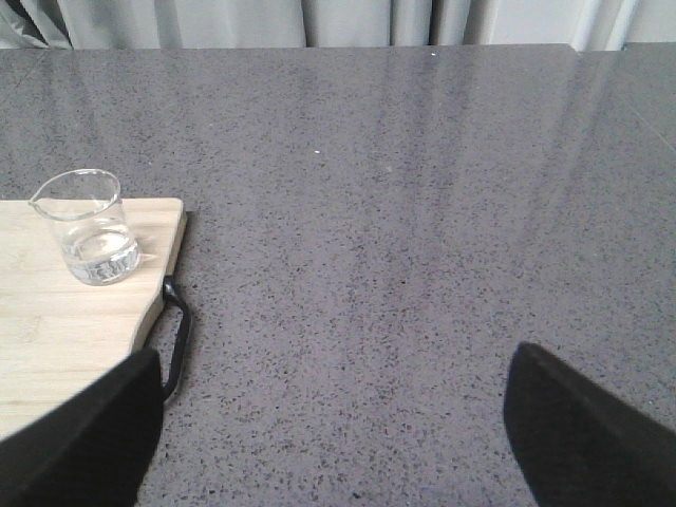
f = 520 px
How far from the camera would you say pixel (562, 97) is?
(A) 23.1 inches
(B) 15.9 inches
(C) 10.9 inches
A
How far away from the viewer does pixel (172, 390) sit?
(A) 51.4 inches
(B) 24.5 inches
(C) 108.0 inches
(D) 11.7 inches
D
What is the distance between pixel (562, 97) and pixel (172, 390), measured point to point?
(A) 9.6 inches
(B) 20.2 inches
B
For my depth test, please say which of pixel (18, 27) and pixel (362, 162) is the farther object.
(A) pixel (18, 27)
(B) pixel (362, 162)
A
